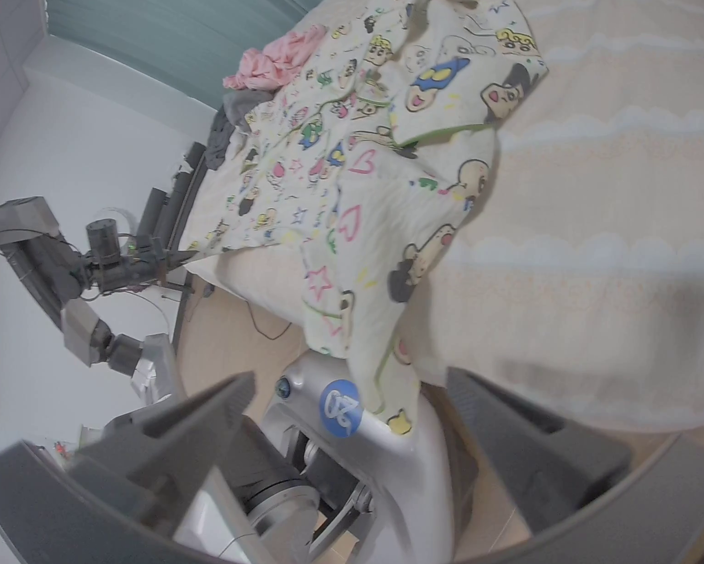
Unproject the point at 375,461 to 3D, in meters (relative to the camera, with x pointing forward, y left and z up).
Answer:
(0.328, -0.037, -0.281)

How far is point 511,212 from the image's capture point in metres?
0.113

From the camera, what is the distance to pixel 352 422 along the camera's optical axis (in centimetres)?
36.0

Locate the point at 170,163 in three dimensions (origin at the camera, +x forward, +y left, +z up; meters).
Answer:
(1.926, 1.943, 1.215)

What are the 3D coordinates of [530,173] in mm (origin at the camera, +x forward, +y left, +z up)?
(106, -102, 59)

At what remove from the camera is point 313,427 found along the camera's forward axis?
419 millimetres

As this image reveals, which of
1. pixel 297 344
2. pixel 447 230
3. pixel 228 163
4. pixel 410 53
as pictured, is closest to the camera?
pixel 447 230

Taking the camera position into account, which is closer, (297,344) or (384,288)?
(384,288)

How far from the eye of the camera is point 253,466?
246mm

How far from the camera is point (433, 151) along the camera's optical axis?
0.144 meters

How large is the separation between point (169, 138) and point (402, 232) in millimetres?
2934

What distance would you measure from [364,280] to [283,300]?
15.6 cm

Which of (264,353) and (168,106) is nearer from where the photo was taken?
(264,353)

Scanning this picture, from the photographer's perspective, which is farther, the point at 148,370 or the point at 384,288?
the point at 148,370

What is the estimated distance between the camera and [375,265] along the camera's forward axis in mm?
135

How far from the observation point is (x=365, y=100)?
0.688 feet

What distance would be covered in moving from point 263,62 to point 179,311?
9.036ft

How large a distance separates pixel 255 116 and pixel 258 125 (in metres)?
0.050

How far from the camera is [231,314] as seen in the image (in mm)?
1431

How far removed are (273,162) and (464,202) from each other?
0.339 m

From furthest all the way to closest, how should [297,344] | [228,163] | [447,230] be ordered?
[297,344], [228,163], [447,230]

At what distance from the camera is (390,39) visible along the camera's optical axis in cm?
20.3

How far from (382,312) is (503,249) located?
0.247ft
